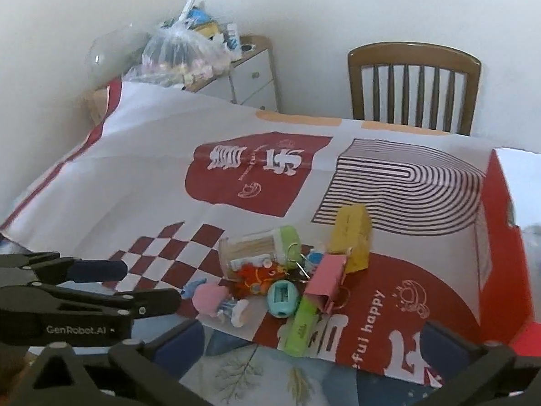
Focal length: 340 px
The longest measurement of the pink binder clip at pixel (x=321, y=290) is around 5.2cm.
